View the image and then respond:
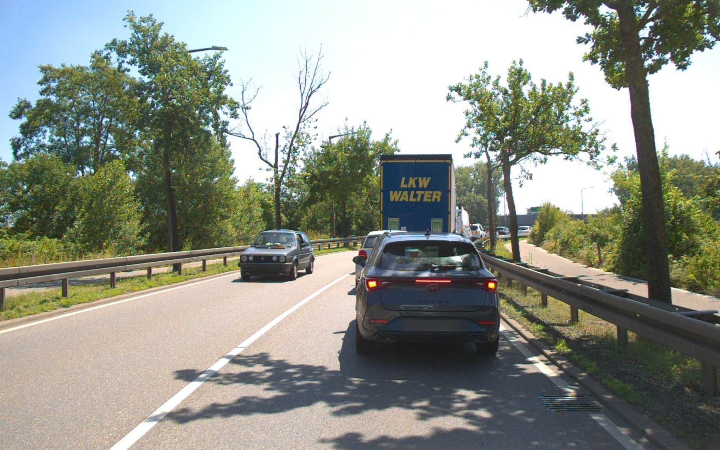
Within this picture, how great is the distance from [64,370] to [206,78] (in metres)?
13.4

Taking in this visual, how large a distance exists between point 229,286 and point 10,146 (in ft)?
112

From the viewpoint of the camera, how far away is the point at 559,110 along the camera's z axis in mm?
19743

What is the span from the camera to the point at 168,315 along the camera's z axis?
34.9 ft

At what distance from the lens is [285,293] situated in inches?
574

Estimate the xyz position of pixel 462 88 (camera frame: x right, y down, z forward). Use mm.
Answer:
(2891, -3675, 17428)

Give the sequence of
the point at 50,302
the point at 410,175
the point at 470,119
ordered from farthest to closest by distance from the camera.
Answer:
the point at 410,175 > the point at 470,119 > the point at 50,302

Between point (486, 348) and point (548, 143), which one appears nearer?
point (486, 348)

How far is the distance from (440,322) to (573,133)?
13.9 meters

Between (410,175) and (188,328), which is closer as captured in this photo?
(188,328)

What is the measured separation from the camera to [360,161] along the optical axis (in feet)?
140

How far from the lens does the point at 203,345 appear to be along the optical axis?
26.5ft

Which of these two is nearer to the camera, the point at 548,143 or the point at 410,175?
the point at 548,143

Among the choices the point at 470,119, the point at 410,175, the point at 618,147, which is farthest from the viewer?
the point at 410,175

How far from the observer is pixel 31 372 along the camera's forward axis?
643 centimetres

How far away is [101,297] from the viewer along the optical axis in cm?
1255

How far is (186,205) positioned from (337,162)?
11.1m

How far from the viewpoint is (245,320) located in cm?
1045

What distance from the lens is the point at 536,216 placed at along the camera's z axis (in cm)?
4002

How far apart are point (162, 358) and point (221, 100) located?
15.3 m

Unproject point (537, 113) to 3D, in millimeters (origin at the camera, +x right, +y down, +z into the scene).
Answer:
(4901, -2929, 17057)

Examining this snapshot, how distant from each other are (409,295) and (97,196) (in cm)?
2630

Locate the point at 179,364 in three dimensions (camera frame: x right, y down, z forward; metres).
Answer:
(-2.01, 1.48, 6.92)
